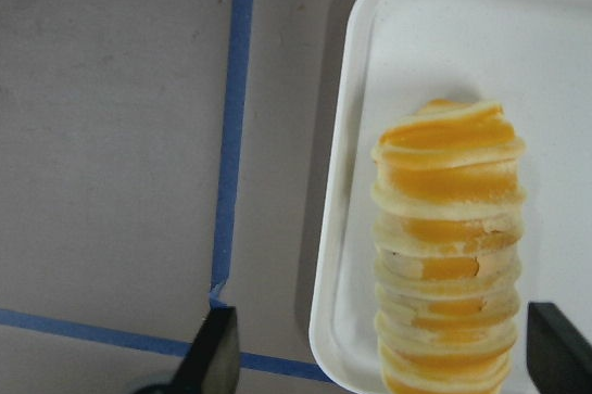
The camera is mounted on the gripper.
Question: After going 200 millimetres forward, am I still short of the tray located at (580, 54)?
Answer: No

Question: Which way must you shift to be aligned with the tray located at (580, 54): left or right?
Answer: Right

